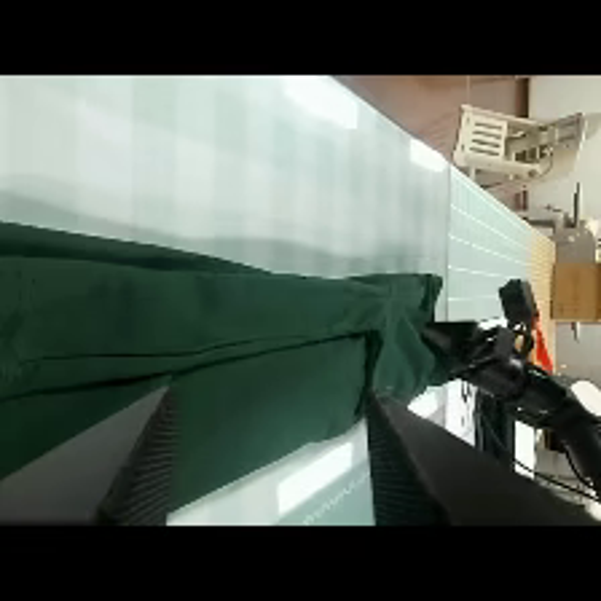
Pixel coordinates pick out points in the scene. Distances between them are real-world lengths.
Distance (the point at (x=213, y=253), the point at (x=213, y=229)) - 1.5 cm
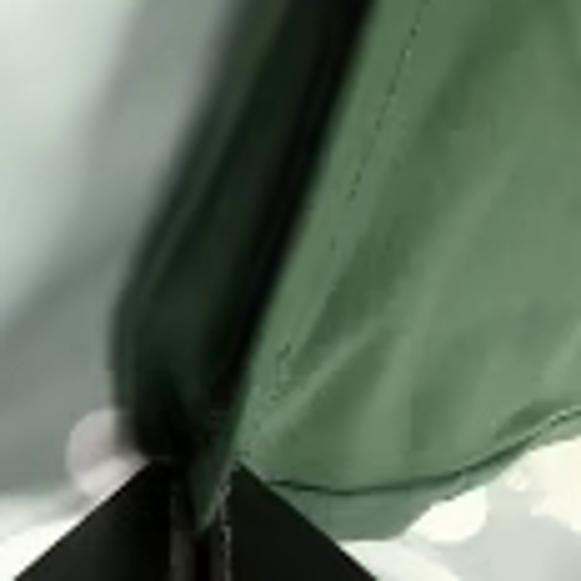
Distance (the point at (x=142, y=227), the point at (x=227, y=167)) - 1.2 cm
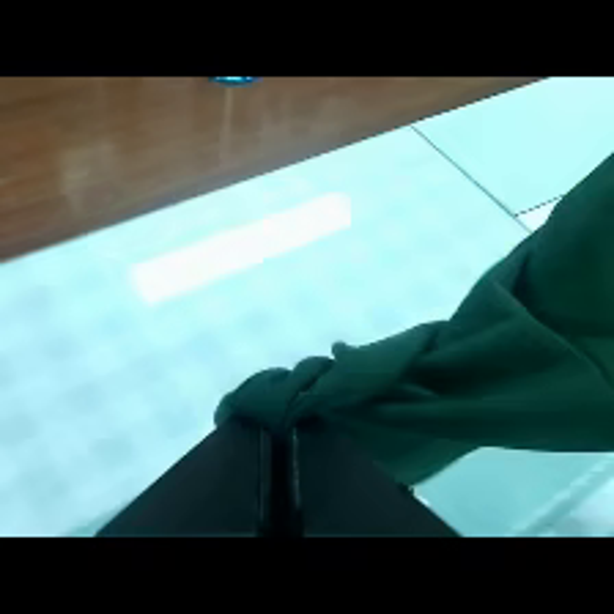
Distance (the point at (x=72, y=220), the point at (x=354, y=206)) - 41.7 cm
